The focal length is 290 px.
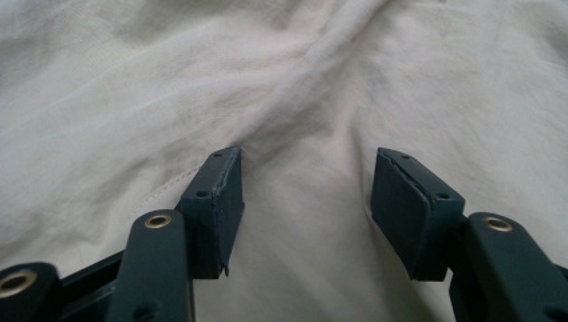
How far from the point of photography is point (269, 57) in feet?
0.531

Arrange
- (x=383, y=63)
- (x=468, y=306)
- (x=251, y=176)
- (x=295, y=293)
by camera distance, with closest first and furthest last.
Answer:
(x=468, y=306)
(x=295, y=293)
(x=251, y=176)
(x=383, y=63)

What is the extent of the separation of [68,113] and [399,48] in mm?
180

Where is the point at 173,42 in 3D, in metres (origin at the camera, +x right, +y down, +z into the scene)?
(-0.064, -0.069, 0.168)

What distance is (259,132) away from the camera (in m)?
0.133

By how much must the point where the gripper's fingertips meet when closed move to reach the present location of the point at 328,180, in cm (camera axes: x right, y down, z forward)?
(1.1, 0.2, 1.3)

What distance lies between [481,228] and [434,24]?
0.473ft

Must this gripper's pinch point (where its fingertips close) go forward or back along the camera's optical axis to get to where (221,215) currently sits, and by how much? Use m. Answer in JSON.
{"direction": "back", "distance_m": 0.034}

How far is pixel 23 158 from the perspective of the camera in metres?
0.131

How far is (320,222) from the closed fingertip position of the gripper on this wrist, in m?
0.019

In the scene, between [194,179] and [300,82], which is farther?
[300,82]

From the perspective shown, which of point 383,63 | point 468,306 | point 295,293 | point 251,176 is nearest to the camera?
point 468,306

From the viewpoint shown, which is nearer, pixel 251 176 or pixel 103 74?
pixel 251 176

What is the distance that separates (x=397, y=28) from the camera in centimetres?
16.7

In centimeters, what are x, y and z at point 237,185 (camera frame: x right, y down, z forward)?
(-1.5, 0.8, 9.8)

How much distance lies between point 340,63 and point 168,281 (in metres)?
0.133

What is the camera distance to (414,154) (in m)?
0.130

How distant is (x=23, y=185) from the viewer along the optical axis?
121 millimetres

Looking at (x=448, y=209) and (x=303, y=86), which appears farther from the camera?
(x=303, y=86)

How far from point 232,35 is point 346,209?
0.119 meters

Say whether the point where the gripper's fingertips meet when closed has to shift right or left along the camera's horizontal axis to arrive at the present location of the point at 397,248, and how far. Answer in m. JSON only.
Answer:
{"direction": "right", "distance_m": 0.025}

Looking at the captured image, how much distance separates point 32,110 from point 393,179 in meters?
0.180

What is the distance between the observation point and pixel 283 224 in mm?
117

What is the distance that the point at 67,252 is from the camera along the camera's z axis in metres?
0.112

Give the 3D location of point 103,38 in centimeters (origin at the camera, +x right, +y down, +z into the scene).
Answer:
(-10.6, -7.2, 17.0)

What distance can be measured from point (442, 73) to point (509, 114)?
0.037m

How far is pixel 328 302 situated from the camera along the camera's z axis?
101mm
